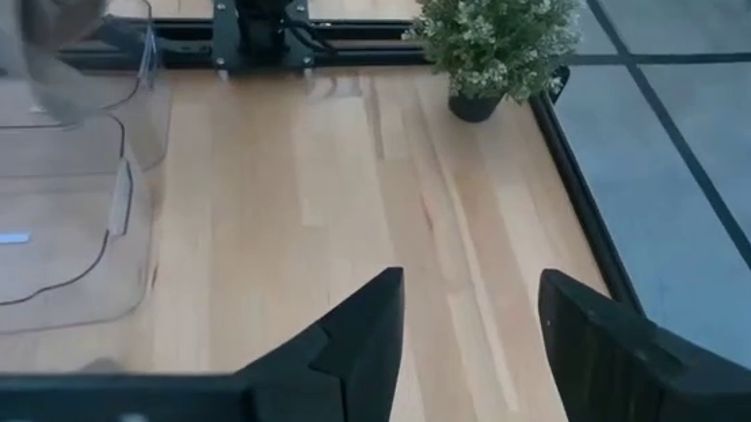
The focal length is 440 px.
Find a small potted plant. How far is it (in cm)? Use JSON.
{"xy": [498, 34], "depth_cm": 46.1}
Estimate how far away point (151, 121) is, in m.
0.523
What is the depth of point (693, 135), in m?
1.977
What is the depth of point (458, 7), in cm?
44.8
